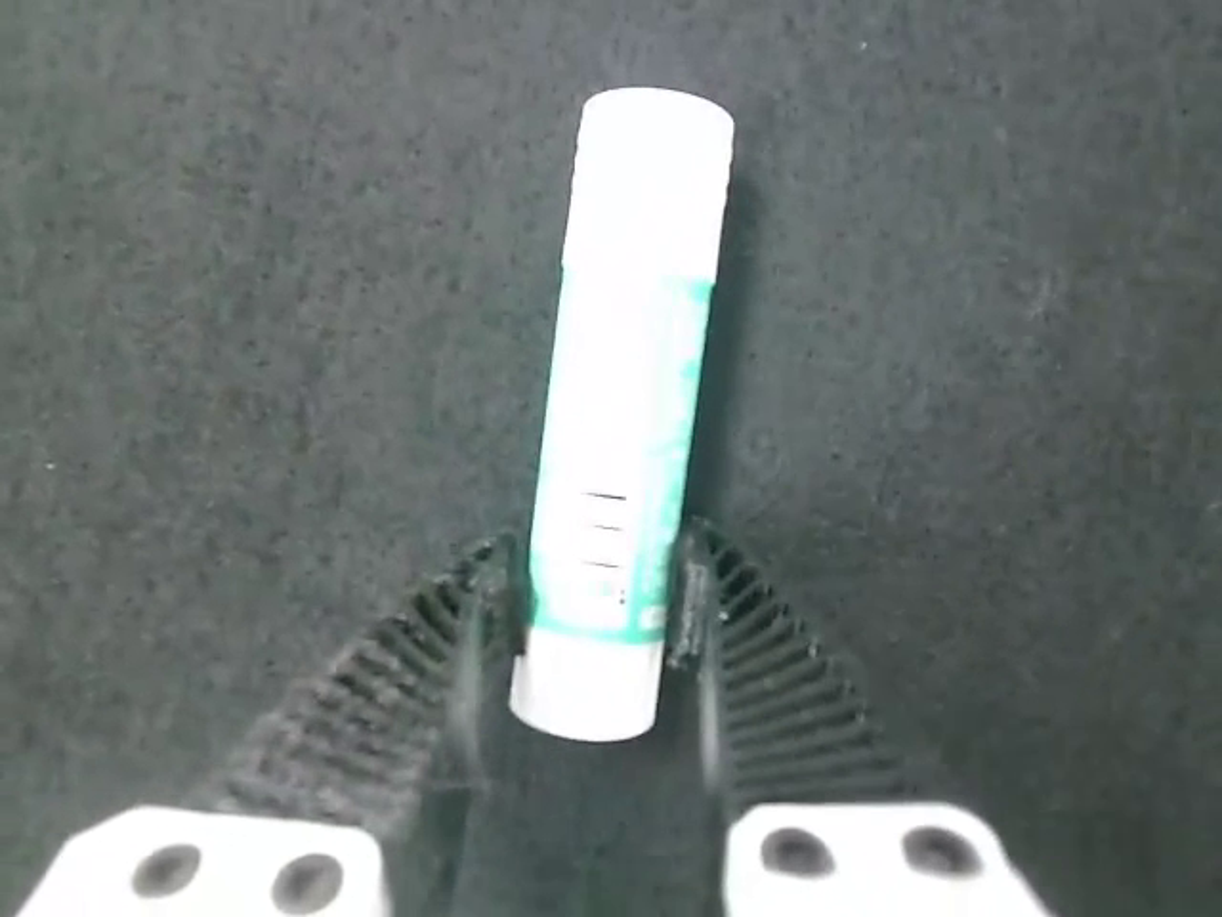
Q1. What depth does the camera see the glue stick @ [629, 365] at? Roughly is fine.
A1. Approximately 134 millimeters.

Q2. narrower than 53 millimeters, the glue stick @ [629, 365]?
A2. Yes.

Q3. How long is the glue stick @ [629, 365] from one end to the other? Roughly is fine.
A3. 99 millimeters or so.

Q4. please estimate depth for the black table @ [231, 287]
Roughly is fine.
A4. Looks like 166 millimeters.

